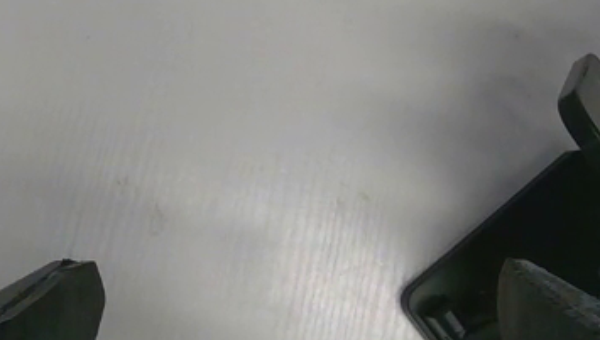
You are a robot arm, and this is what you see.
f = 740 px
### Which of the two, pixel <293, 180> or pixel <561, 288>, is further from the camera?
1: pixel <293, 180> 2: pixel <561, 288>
1: pixel <293, 180>

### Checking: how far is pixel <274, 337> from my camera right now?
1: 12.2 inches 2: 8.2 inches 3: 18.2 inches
1: 12.2 inches

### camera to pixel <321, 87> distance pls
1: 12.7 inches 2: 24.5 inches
1: 12.7 inches

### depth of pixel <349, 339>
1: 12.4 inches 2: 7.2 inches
1: 12.4 inches

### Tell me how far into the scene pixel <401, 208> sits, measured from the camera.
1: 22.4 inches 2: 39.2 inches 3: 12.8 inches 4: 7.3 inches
3: 12.8 inches

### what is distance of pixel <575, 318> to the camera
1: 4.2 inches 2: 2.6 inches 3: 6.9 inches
1: 4.2 inches

